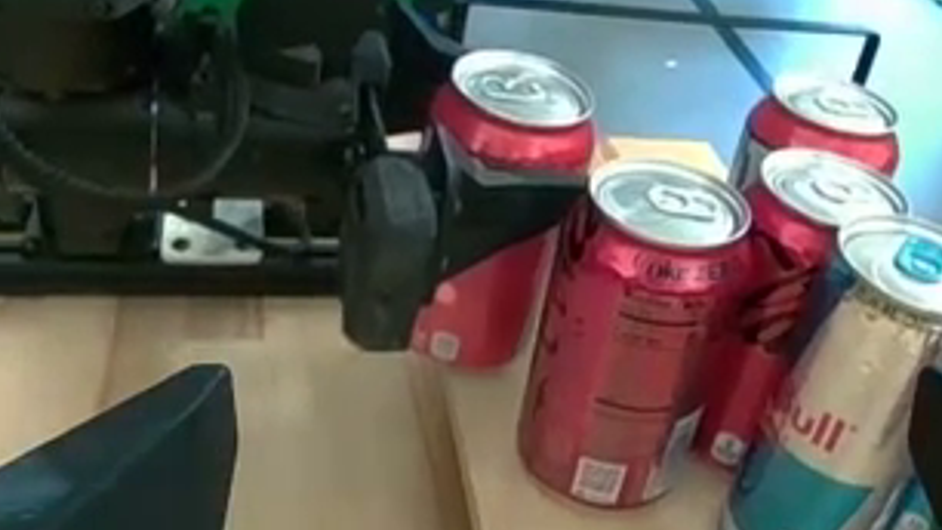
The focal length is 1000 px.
The real-world length of the Coca-Cola can located at (x=651, y=238) comes to approximately 12.3 cm.
The breadth of the Coca-Cola can located at (x=651, y=238) is about 5.6 cm.
